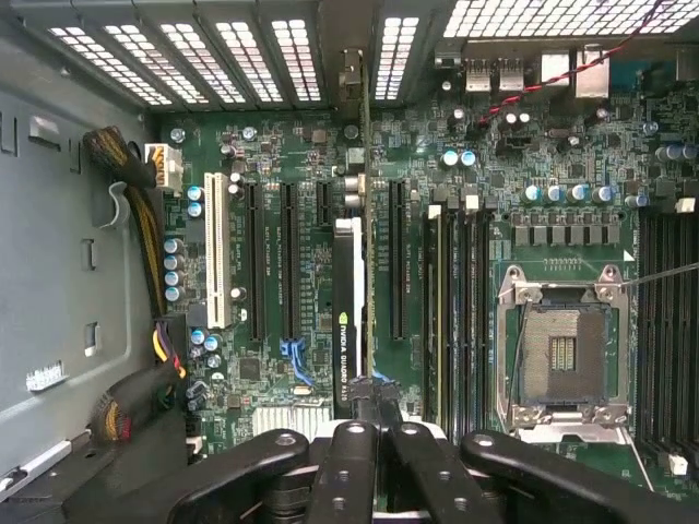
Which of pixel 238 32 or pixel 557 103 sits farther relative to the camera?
pixel 557 103

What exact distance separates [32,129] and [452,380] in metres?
0.230

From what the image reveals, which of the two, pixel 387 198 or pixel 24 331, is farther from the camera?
pixel 387 198

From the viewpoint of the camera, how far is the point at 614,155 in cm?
24.5

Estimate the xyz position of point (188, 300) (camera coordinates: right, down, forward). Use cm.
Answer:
(-9.3, 2.0, 25.0)

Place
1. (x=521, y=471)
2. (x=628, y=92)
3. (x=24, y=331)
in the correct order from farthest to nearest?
1. (x=628, y=92)
2. (x=24, y=331)
3. (x=521, y=471)

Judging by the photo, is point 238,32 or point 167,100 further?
point 167,100

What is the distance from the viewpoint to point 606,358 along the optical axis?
9.77 inches

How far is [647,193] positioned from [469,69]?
0.412 feet

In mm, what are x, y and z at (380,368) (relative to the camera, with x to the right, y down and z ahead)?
(19, 59, 250)

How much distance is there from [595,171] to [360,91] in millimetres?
151

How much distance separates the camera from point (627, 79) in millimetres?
236

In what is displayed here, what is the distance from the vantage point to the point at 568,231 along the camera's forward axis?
242 millimetres

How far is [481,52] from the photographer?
22.1 centimetres

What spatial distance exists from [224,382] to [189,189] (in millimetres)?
113

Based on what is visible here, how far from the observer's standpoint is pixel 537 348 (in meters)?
0.247

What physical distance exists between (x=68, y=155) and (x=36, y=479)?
12.6 centimetres

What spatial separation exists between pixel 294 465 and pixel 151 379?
0.408 feet

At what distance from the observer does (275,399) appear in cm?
25.1

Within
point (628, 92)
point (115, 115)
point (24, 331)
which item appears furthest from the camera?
point (628, 92)

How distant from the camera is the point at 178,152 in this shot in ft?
0.798

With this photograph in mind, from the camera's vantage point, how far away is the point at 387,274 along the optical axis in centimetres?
24.7

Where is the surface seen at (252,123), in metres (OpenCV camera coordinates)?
(-0.055, -0.083, 0.247)
